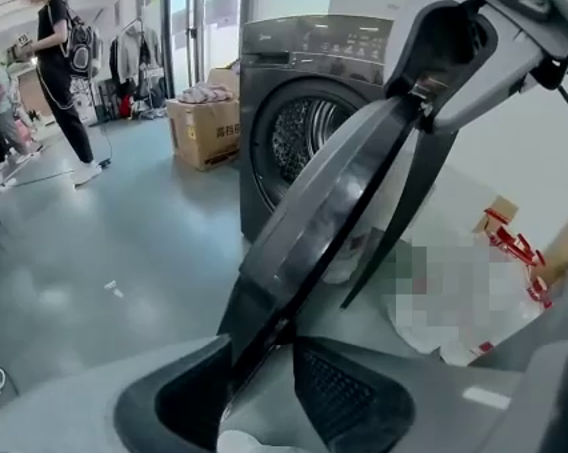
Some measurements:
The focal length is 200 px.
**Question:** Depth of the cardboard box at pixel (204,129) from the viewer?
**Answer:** 123.2 centimetres

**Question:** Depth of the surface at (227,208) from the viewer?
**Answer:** 112.2 centimetres

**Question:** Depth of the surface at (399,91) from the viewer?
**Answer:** 13.7 centimetres

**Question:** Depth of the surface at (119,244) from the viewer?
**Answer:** 80.6 centimetres

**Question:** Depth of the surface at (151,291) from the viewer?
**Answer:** 67.4 centimetres

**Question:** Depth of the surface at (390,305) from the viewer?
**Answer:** 73.0 centimetres

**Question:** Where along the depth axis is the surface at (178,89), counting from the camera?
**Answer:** 244.5 centimetres

